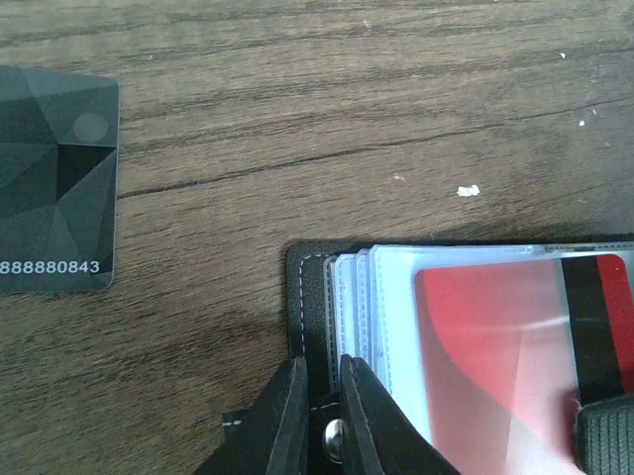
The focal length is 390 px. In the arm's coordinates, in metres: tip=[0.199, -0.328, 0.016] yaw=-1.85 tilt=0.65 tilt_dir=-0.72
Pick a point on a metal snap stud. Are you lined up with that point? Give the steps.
Metal snap stud: pixel (335, 433)
Where the gripper would land if lowered vertically: (319, 379)
Gap right in the picture ≈ 0.004 m
Gap up in the picture ≈ -0.012 m
Picture right, in the arm's axes = (cos(yaw), sin(yaw)) = (cos(-1.85), sin(-1.85)) = (-0.276, -0.961)
Picture up, in the arm's axes = (-sin(yaw), cos(yaw)) = (0.961, -0.276)
Move = gap right × picture right + gap up × picture up = 0.004 × (-0.276, -0.961) + (-0.012) × (0.961, -0.276) = (-0.013, -0.001) m
Goal = tip + move = (0.199, -0.328) + (-0.013, -0.001) = (0.186, -0.329) m
Length of the move = √((-0.013)² + (-0.001)²) = 0.013 m
Lined up (within 0.02 m)? 0.013 < 0.02, so yes
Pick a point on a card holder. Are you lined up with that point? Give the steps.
Card holder: pixel (309, 297)
Where the gripper would land if lowered vertically: (319, 379)
Gap right in the picture ≈ -0.002 m
Gap up in the picture ≈ 0.021 m
Picture right, in the arm's axes = (cos(yaw), sin(yaw)) = (cos(-1.85), sin(-1.85)) = (-0.276, -0.961)
Picture up, in the arm's axes = (-sin(yaw), cos(yaw)) = (0.961, -0.276)
Move = gap right × picture right + gap up × picture up = -0.002 × (-0.276, -0.961) + 0.021 × (0.961, -0.276) = (0.021, -0.004) m
Goal = tip + move = (0.199, -0.328) + (0.021, -0.004) = (0.220, -0.332) m
Length of the move = √(0.021² + (-0.004)²) = 0.021 m
Lined up (within 0.02 m)? 0.021 ≥ 0.02, so no
